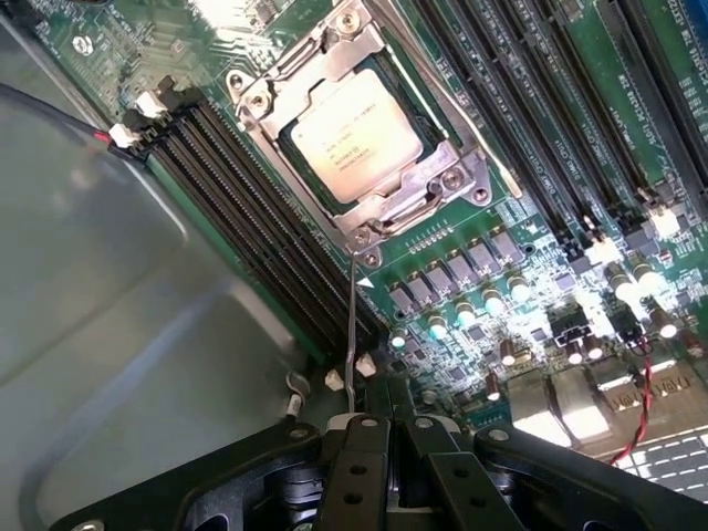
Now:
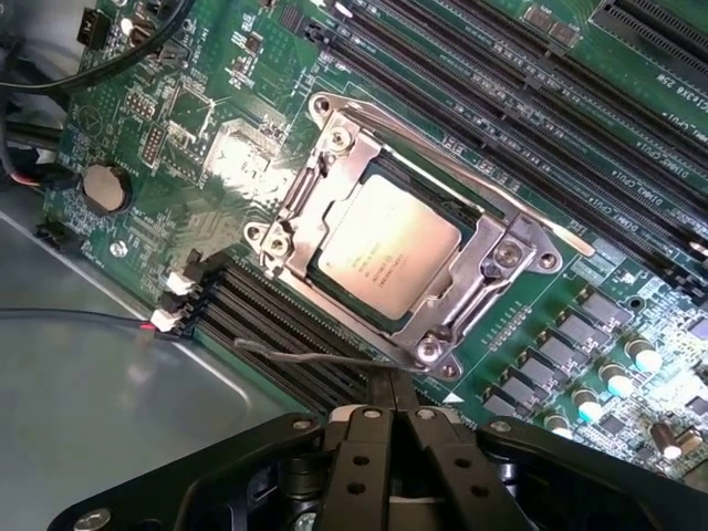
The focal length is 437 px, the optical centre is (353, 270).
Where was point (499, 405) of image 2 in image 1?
[401, 297]
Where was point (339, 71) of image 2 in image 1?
out of view
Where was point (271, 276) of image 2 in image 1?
[243, 128]
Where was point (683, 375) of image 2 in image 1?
[538, 311]
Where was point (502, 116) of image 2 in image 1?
[494, 59]
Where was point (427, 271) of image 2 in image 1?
[384, 171]
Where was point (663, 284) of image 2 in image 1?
[553, 241]
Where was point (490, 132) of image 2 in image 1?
[479, 69]
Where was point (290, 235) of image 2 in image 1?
[272, 96]
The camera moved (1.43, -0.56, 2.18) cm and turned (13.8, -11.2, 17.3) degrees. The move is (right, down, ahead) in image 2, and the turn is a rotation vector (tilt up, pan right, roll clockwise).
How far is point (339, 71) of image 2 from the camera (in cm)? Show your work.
Match in image 1: out of view, so can't triangulate
Depth ≈ 15.0 cm
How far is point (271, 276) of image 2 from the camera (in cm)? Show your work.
Match in image 1: (243, 128)
Lens distortion: small
Without the rotation = (243, 128) rotated by (-13.8, 11.2, -17.3) degrees = (313, 263)
Parallax in x = 313 − 271 = 42 px
Pixels from centre = 313 − 353 = -40 px
Depth = (focal length × move right − pixels from centre × move ahead) ÷ parallax = (437 × 1.43 − (-40) × 2.18) ÷ 42 = (624.91 − (-87.2)) ÷ 42 = 712.11 ÷ 42 = 17.0 cm
